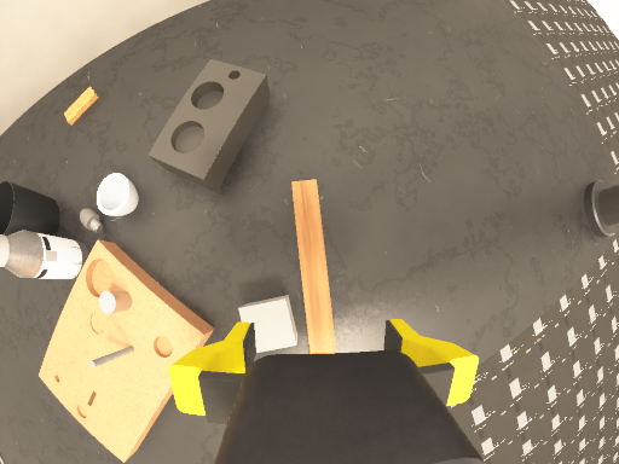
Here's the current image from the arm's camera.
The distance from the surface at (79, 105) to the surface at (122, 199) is 7.1 inches.
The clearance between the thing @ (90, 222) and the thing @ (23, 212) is 2.1 inches.
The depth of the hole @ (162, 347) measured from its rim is 0.3 inches.
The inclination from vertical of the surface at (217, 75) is 88 deg.
